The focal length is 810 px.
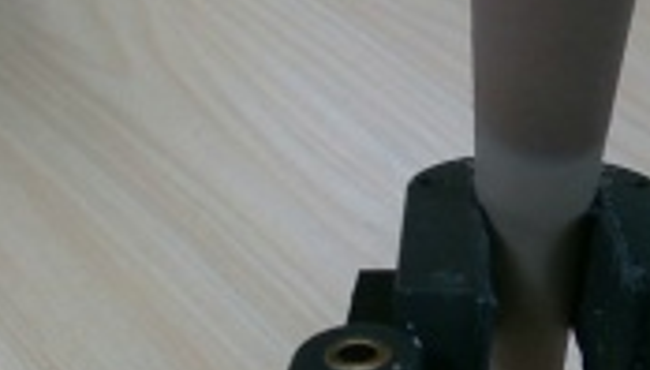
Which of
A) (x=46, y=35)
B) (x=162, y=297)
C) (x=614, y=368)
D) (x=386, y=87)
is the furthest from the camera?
(x=46, y=35)

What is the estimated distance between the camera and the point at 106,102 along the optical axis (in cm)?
33.6

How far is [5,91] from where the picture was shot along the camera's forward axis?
0.34 metres

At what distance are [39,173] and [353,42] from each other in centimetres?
13.0

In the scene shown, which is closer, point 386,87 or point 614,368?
point 614,368

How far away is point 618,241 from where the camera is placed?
8.0 centimetres

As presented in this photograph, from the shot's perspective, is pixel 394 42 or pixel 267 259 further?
pixel 394 42

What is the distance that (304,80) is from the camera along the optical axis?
0.33 metres

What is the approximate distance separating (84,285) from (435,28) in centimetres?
16.9

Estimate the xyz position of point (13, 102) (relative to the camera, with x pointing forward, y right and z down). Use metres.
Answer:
(0.339, -0.119, -0.032)

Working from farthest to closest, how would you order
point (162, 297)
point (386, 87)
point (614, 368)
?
point (386, 87) → point (162, 297) → point (614, 368)

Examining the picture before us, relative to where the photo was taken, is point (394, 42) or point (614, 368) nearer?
point (614, 368)

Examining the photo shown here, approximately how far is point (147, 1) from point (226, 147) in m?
0.09

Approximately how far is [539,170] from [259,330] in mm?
210

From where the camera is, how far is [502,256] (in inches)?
3.63

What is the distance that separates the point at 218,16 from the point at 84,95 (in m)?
0.06

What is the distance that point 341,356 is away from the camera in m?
0.07

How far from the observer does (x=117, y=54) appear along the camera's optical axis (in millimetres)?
348

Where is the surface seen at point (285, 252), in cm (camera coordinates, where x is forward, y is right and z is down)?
(29.4, -1.2, 2.4)

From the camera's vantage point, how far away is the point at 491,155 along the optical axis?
0.08 m

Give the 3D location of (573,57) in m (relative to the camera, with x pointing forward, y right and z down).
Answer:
(0.069, 0.022, -0.011)

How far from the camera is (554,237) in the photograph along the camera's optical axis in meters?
0.09

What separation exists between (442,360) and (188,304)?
0.722ft
